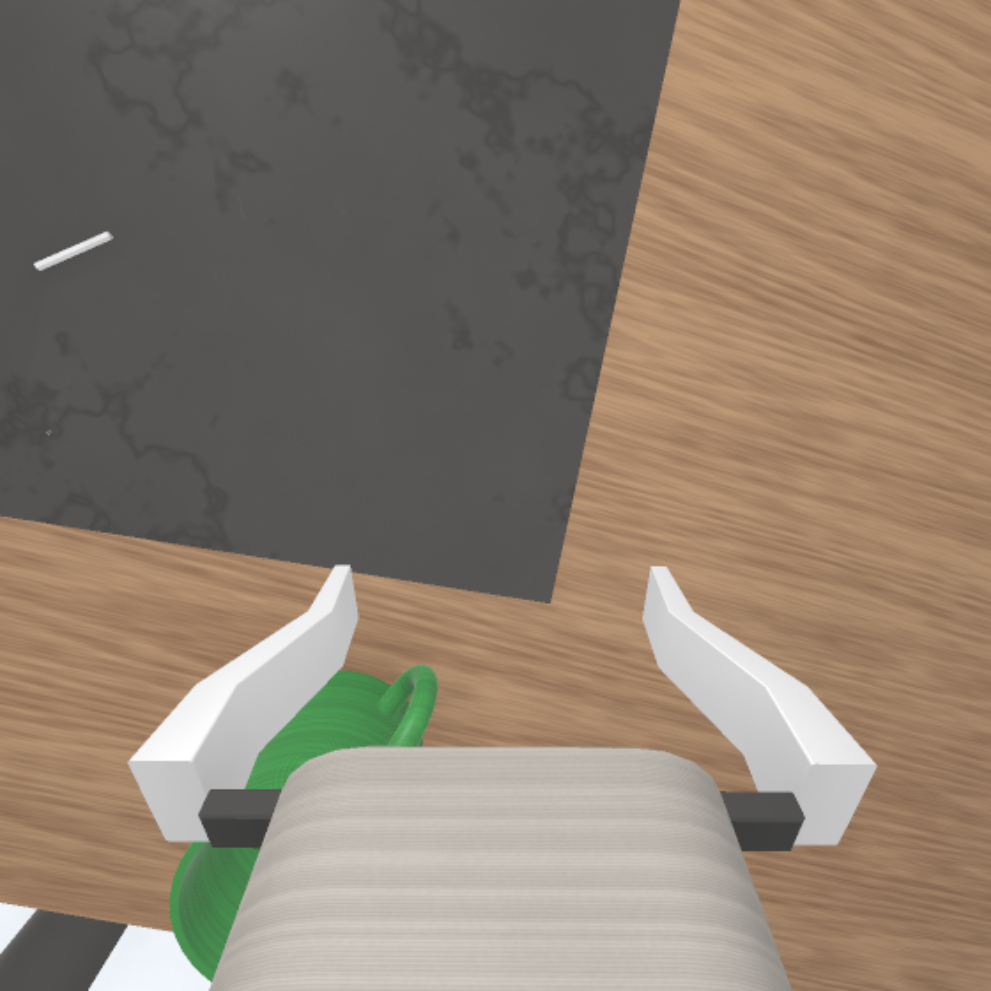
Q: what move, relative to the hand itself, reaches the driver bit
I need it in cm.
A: left by 18.2, then up by 8.7, then forward by 12.0
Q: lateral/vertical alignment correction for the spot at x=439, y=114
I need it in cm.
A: left by 2.7, then up by 13.8
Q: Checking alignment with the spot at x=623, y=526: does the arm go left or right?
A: right
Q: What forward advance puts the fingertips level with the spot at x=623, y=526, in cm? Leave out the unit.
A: 10.3
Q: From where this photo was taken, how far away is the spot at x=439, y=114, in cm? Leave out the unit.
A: 24.5
